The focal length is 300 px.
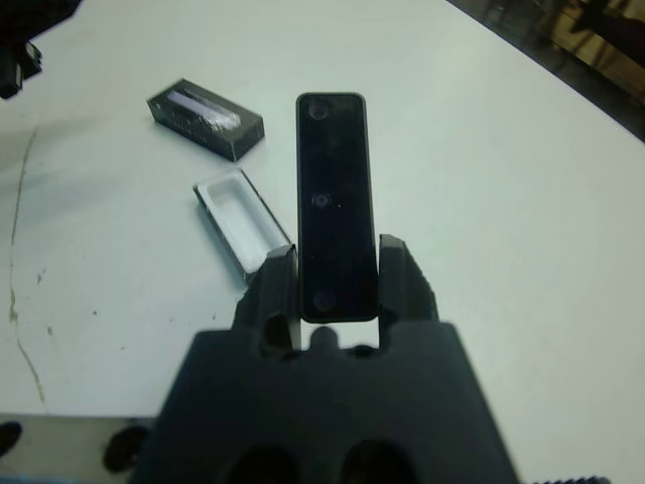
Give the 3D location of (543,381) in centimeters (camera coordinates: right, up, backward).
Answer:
(17.2, -10.1, -24.2)

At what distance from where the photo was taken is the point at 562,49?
2186 mm

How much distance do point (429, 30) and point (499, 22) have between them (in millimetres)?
2549

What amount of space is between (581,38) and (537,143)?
8.486 ft

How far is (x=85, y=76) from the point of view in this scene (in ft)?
1.202

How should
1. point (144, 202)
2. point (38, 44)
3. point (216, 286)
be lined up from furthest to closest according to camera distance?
point (38, 44) → point (144, 202) → point (216, 286)

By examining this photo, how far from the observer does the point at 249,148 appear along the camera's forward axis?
0.330 meters

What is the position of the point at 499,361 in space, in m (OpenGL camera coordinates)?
(0.138, -0.085, -0.247)

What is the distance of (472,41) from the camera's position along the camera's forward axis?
0.511m

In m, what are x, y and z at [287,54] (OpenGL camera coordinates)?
(-0.066, 0.297, -0.434)

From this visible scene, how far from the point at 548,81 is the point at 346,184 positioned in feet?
1.841

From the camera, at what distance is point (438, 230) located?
30.5cm

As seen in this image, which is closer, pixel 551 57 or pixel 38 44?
pixel 38 44

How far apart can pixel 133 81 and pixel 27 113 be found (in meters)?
0.121

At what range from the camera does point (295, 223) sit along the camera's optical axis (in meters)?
0.292

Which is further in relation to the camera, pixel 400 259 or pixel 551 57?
pixel 551 57

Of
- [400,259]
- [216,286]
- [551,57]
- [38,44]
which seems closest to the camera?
[400,259]

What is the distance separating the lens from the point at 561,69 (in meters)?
2.080

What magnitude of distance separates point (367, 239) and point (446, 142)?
0.324 metres

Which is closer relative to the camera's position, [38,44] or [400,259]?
[400,259]

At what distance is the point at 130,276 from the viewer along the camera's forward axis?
0.247 m

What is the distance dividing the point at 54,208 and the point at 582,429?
48.5 cm

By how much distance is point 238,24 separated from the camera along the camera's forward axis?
463mm
